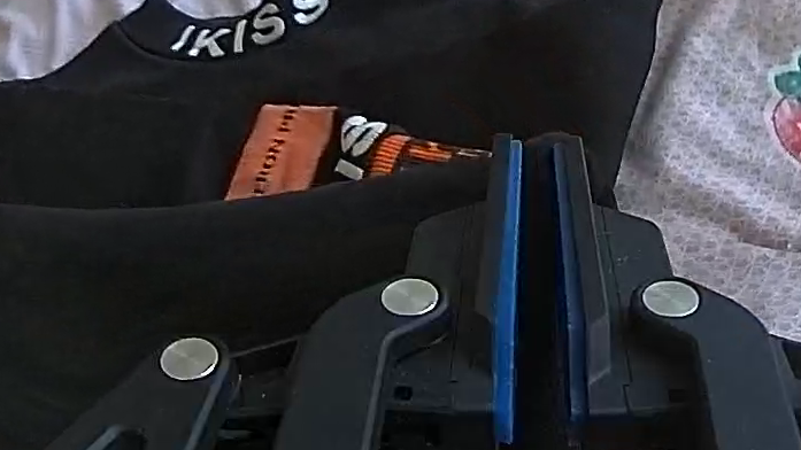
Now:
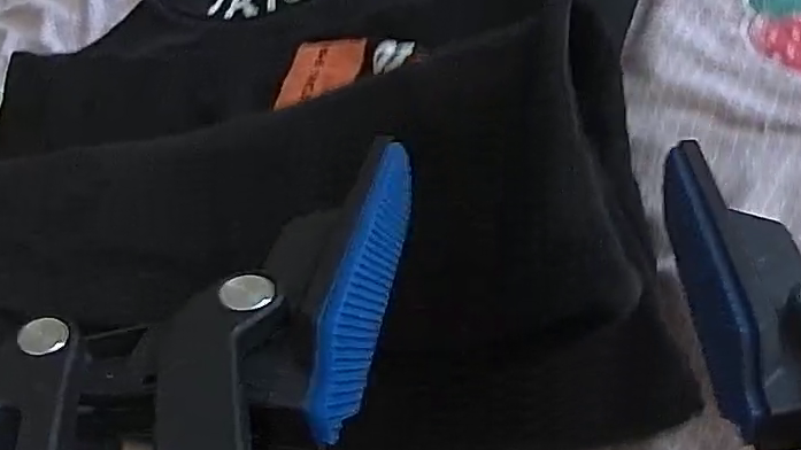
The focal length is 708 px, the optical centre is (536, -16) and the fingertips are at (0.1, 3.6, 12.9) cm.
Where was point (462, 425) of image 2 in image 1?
out of view
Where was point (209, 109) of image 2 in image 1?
[169, 168]
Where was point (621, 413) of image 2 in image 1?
out of view
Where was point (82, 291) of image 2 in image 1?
[27, 384]
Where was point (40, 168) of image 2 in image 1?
out of view
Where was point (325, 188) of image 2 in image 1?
[279, 310]
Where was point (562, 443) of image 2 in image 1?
out of view
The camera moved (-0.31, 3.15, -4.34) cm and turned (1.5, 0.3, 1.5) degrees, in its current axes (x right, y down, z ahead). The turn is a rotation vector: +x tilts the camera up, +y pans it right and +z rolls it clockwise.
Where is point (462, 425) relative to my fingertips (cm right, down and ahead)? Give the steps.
Match in image 1: out of view, so can't triangulate
Depth ≈ 16.4 cm
Right of the camera ≈ -2.0 cm
Down from the camera ≈ 12.0 cm
Offset = (right, down, depth) - fingertips = (-2.0, 12.0, 16.4) - (0.1, 3.6, 12.9) = (-2.1, 8.4, 3.5) cm
If I closed now, would that point be between the fingertips? no
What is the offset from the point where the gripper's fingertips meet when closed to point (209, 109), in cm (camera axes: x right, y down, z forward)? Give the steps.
Match in image 1: (169, 168)
Lens distortion: too large to triangulate
Depth ≈ 30.3 cm
Right of the camera ≈ -15.4 cm
Down from the camera ≈ 5.9 cm
Offset = (right, down, depth) - fingertips = (-15.4, 5.9, 30.3) - (0.1, 3.6, 12.9) = (-15.5, 2.3, 17.4) cm
If I closed now, would that point be between the fingertips? no
